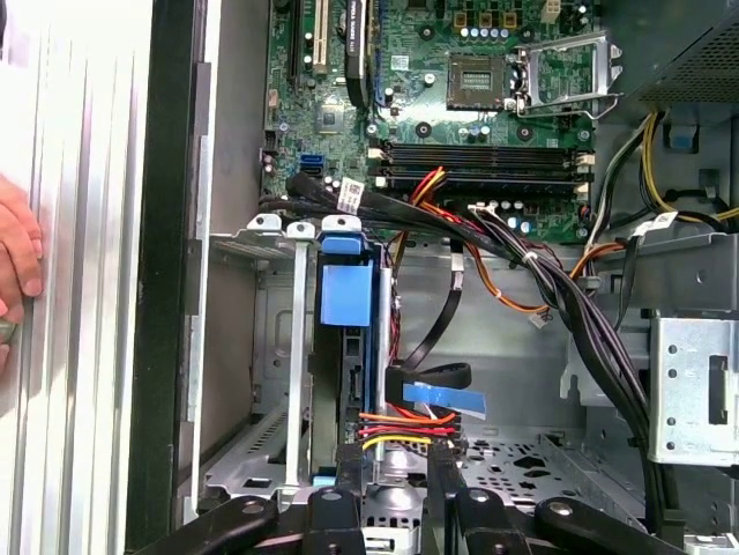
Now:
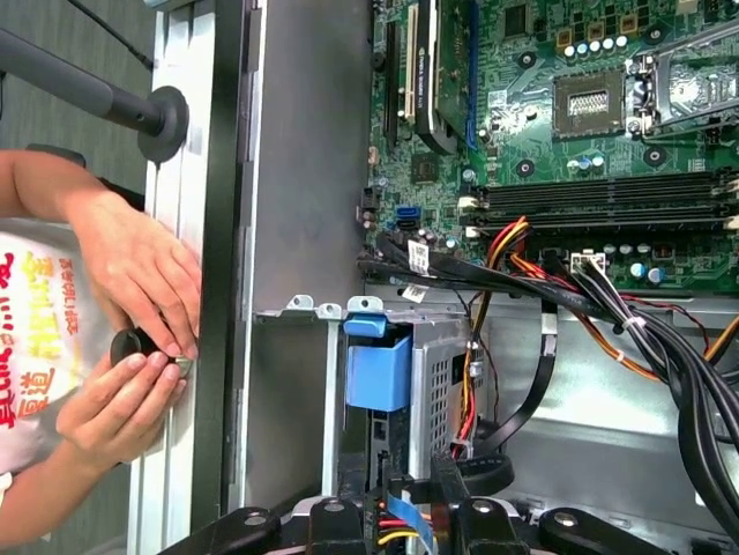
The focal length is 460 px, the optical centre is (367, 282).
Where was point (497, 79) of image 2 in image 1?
[399, 44]
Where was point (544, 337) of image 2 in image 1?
[454, 273]
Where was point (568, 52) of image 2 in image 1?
[463, 33]
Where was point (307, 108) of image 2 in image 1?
[229, 28]
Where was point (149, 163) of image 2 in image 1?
out of view
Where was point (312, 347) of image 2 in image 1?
[223, 289]
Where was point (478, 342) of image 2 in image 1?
[396, 280]
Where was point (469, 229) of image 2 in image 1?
[378, 179]
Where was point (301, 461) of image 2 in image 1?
[217, 410]
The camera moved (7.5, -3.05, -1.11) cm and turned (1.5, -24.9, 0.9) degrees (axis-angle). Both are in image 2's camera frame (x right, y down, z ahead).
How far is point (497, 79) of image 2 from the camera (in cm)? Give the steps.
Match in image 1: (399, 44)
Lens distortion: small
Corrected for the turn = (399, 44) rotated by (-1.5, 24.9, -0.9) degrees = (614, 26)
Shift in x = 614 - 497 = 117 px
Pixels from centre = 614 - 367 = 247 px
Depth = (focal length * move right - pixels from centre * move ahead) / shift = (460 * 7.5 - 247 * (-1.11)) / 117 = (3450 - (-274.17)) / 117 = 3724.17 / 117 = 31.8 cm
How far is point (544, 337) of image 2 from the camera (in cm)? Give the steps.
Match in image 1: (454, 273)
Lens distortion: small
Corrected for the turn = (454, 273) rotated by (-1.5, 24.9, -0.9) degrees = (696, 281)
Shift in x = 696 - 544 = 152 px
Pixels from centre = 696 - 367 = 329 px
Depth = (focal length * move right - pixels from centre * move ahead) / shift = (460 * 7.5 - 329 * (-1.11)) / 152 = (3450 - (-365.19)) / 152 = 3815.19 / 152 = 25.1 cm
